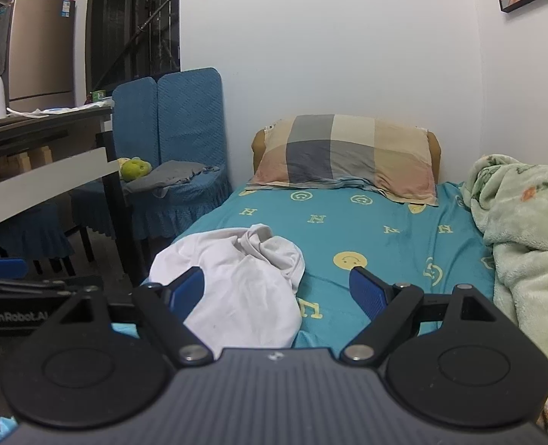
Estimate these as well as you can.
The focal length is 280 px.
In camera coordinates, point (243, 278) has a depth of 0.36 m.
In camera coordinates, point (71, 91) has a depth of 1.46 m.
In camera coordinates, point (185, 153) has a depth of 1.38 m.
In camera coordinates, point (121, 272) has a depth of 1.26 m.
